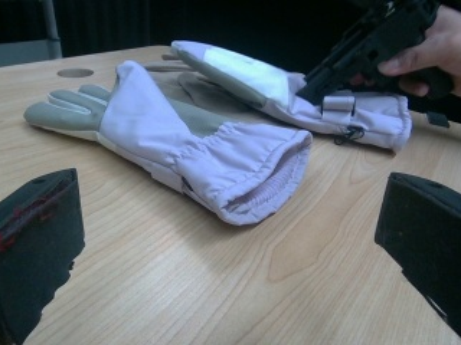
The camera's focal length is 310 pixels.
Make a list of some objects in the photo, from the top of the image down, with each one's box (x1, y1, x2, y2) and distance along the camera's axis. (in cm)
1. white and gray glove: [171, 40, 412, 151], 29.2 cm
2. white and gray glove: [24, 62, 311, 224], 19.2 cm

